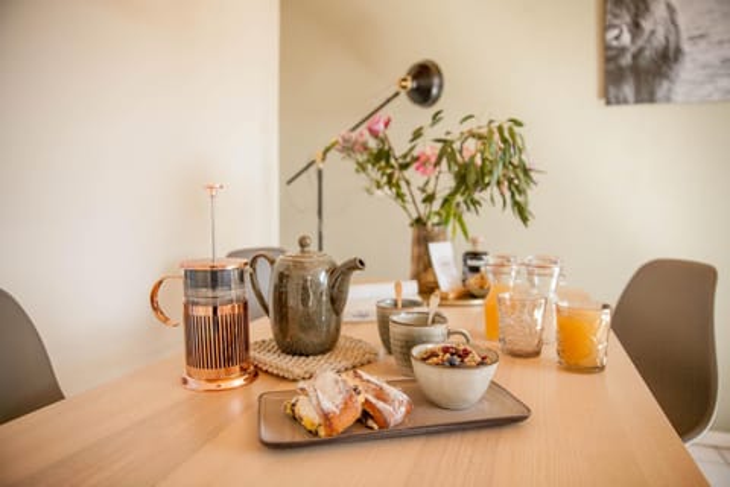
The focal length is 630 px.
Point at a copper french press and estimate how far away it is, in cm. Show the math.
Location: (213, 320)
Endpoints: (207, 186), (219, 388)
Apparent size = √((219 − 207)² + (388 − 186)²) = 202 px
Physical size ≈ 29.9 cm
Distance = focal length × physical size / apparent size = 630 × 29.9 / 202 = 93.3 cm
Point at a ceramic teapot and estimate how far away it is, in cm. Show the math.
Location: (304, 299)
Endpoints: (303, 353), (307, 236)
Apparent size = √((307 − 303)² + (353 − 236)²) = 117 px
Physical size ≈ 19.1 cm
Distance = focal length × physical size / apparent size = 630 × 19.1 / 117 = 102.8 cm
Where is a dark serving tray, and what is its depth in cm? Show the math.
Location: (414, 422)
Endpoints: (259, 425), (526, 410)
Apparent size = √((526 − 259)² + (425 − 410)²) = 267 px
Physical size ≈ 34.5 cm
Distance = focal length × physical size / apparent size = 630 × 34.5 / 267 = 81.4 cm
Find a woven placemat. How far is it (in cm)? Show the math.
Location: (312, 362)
Endpoints: (254, 361), (377, 355)
Apparent size = √((377 − 254)² + (361 − 355)²) = 123 px
Physical size ≈ 20.1 cm
Distance = focal length × physical size / apparent size = 630 × 20.1 / 123 = 103.0 cm
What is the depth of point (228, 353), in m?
0.93
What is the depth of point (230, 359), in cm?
93.6
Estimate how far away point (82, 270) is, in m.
1.46
